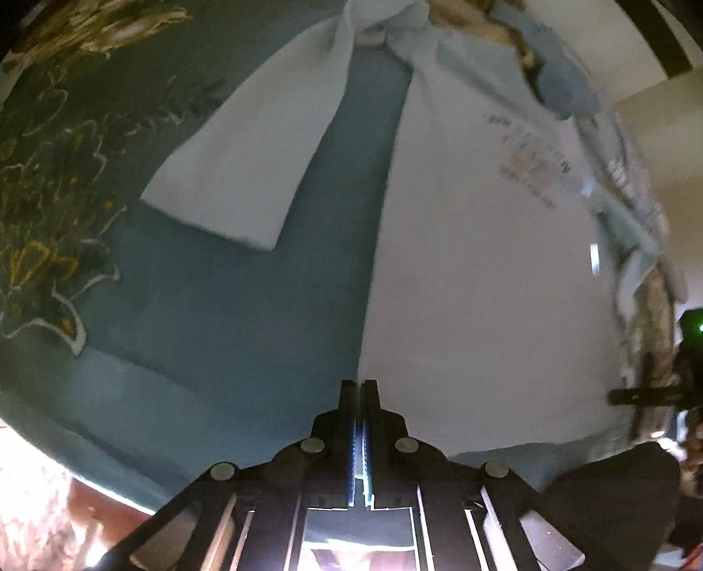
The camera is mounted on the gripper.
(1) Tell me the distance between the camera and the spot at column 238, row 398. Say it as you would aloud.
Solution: sixteen centimetres
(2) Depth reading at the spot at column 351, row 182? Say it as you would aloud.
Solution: twenty-one centimetres
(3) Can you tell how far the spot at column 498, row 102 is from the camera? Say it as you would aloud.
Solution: thirty-two centimetres
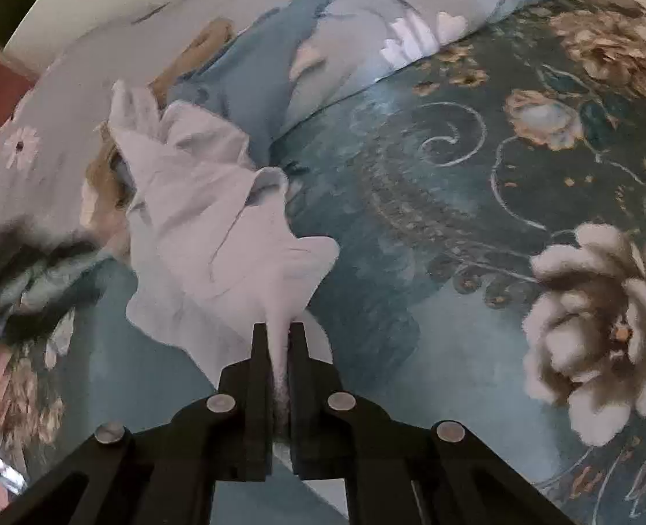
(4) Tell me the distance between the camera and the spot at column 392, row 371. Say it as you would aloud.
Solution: twenty-seven centimetres
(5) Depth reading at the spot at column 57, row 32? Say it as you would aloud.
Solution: one hundred six centimetres
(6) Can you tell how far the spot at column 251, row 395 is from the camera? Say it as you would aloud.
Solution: nine centimetres
